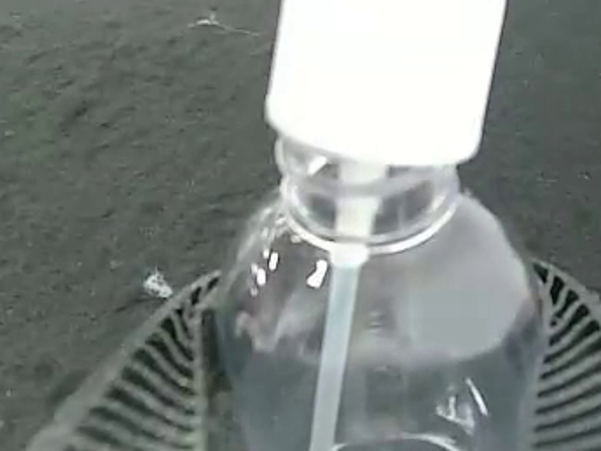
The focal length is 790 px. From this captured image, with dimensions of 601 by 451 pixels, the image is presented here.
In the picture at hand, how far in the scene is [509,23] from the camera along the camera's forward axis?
43.6 cm

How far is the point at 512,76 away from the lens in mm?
396

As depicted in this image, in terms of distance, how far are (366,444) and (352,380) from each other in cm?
1.1

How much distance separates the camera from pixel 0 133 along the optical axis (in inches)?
15.94

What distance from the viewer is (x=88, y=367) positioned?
284 millimetres

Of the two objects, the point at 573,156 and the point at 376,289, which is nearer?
the point at 376,289

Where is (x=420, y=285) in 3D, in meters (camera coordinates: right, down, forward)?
(0.016, 0.008, 0.106)

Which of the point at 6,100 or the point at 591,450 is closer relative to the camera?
the point at 591,450

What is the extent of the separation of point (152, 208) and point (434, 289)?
248 millimetres

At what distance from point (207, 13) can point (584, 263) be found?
287 mm

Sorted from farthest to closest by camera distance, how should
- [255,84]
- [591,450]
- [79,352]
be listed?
[255,84]
[79,352]
[591,450]

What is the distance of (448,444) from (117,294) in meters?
0.211

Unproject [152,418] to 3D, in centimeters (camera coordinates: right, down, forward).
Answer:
(-1.7, 2.3, 10.0)

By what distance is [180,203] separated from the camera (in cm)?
34.2

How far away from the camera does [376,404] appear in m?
0.111

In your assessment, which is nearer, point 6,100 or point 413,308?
point 413,308

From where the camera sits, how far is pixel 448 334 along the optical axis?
10.7 cm

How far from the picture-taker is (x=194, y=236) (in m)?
0.324

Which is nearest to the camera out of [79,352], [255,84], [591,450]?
[591,450]

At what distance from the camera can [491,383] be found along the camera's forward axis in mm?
109

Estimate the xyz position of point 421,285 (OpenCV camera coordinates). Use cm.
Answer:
(1.6, 0.8, 10.6)

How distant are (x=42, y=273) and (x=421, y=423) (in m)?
0.239

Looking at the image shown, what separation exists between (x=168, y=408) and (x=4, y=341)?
21.7cm
